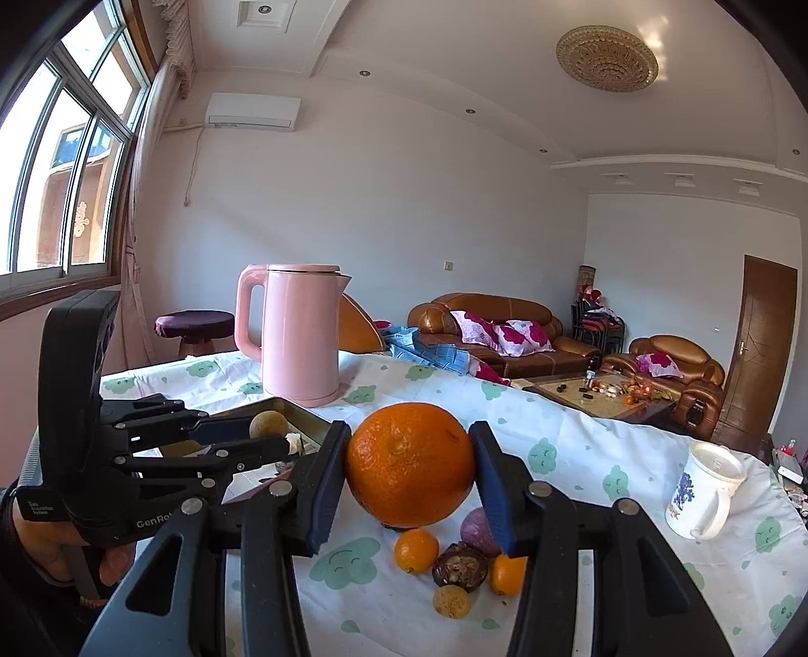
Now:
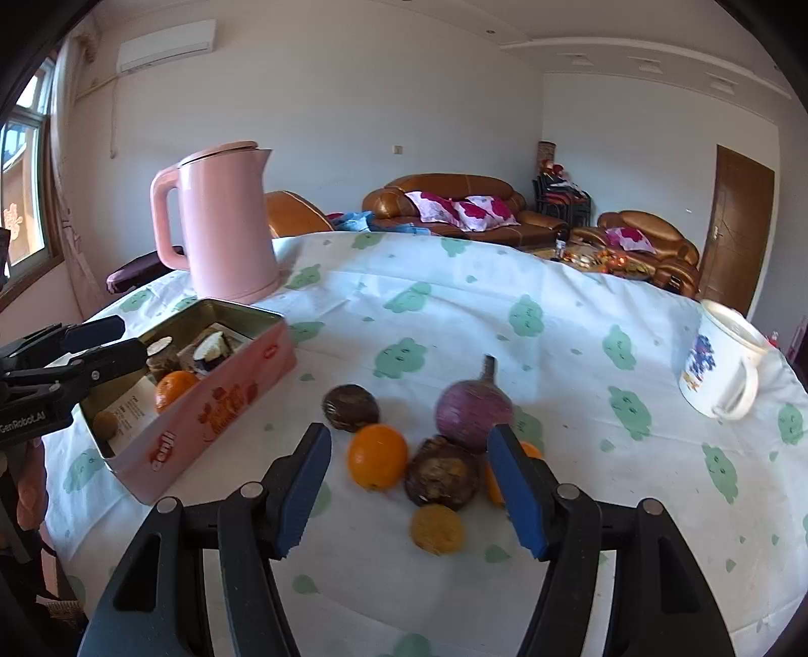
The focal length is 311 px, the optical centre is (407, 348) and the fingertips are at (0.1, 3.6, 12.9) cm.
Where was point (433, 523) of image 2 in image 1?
[451, 595]
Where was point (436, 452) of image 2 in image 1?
[458, 552]
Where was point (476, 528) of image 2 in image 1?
[480, 605]
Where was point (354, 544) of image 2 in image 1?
[391, 605]
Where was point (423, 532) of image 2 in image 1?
[443, 600]
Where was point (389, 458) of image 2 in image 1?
[425, 552]
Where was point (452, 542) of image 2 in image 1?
[462, 609]
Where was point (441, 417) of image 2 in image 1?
[466, 530]
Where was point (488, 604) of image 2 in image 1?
[480, 655]
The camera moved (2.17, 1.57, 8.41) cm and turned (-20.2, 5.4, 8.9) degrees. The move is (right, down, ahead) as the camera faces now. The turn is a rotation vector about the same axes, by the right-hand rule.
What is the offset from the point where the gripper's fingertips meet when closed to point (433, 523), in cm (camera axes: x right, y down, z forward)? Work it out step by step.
In image 1: (451, 595)
Lens distortion: too large to triangulate
Depth ≈ 13.4 cm
Right of the camera ≈ 1.3 cm
Down from the camera ≈ 8.5 cm
From the fingertips = (right, down, depth) − fingertips = (1.3, 8.5, 13.4) − (0.1, 3.6, 12.9) = (1.2, 4.9, 0.5) cm
If I closed now, would that point be between the fingertips? no
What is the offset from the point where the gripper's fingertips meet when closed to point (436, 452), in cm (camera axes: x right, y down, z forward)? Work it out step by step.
In image 1: (458, 552)
Lens distortion: too large to triangulate
Depth ≈ 16.7 cm
Right of the camera ≈ 1.6 cm
Down from the camera ≈ 5.8 cm
From the fingertips = (right, down, depth) − fingertips = (1.6, 5.8, 16.7) − (0.1, 3.6, 12.9) = (1.5, 2.2, 3.8) cm
If I closed now, would that point be between the fingertips? no
